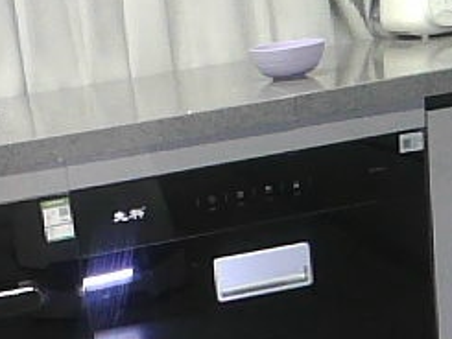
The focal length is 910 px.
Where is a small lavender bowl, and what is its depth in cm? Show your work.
Pixel: (294, 58)
Edges: (255, 64), (322, 54)
Size in the image = sqrt((322 - 255)^2 + (64 - 54)^2) = 68 px
True size ≈ 11.5 cm
Distance from the camera = focal length * true size / size in the image = 910 * 11.5 / 68 = 153.9 cm
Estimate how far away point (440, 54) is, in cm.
162.0
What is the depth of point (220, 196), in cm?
145.4
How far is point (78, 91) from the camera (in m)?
1.857
